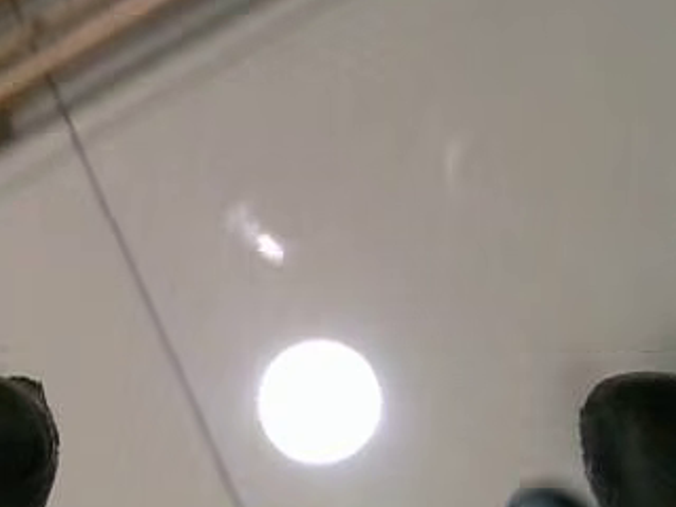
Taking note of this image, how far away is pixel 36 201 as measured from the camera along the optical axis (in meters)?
0.758

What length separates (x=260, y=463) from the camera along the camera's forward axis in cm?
69.5

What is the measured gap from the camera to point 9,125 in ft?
2.515

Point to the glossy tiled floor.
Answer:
(417, 129)

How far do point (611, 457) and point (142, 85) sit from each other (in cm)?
70.6

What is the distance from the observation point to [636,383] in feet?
0.320

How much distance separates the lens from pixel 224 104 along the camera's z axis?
74.4cm

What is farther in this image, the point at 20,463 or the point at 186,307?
the point at 186,307

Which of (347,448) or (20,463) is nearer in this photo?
(20,463)

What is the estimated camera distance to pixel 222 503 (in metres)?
0.694

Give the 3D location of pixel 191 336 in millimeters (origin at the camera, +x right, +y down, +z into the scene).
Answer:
(-127, 72, 724)

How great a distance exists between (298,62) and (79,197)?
22.7cm

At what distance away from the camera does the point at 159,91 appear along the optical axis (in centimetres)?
75.0

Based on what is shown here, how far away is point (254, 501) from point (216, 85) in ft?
1.168

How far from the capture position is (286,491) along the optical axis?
2.256ft

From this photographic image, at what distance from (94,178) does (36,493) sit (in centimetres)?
69.3

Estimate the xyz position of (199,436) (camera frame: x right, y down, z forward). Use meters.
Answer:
(-0.117, 0.155, 0.707)

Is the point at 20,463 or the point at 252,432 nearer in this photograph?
the point at 20,463
